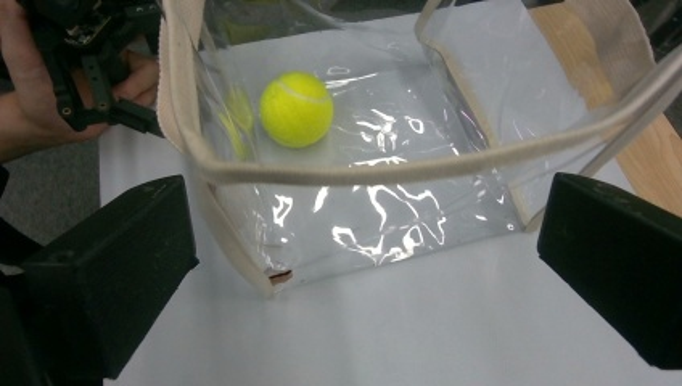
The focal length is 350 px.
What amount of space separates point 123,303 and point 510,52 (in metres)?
0.44

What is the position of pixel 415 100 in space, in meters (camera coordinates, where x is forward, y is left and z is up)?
(0.369, -0.080, 0.097)

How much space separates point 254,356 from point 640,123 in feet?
1.03

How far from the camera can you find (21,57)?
0.25m

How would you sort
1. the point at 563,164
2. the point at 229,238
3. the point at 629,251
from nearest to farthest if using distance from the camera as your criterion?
1. the point at 629,251
2. the point at 229,238
3. the point at 563,164

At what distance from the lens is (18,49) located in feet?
0.80

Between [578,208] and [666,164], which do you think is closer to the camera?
[578,208]

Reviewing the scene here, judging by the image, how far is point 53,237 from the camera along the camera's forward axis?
1.02m

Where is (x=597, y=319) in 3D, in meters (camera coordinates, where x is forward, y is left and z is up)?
(0.293, -0.217, -0.107)

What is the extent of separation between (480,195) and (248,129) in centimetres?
23.6

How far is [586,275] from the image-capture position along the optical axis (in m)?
0.08

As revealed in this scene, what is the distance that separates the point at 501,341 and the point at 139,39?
38.7cm

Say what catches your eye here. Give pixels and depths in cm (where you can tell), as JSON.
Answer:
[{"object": "handle strap", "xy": [402, 171]}, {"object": "ball", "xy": [296, 110], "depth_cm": 30.6}]

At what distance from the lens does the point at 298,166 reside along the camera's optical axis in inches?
13.85

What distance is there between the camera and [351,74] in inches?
15.07

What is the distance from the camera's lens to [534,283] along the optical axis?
303mm

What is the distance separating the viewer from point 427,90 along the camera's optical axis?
0.37m

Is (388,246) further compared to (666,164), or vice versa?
(666,164)
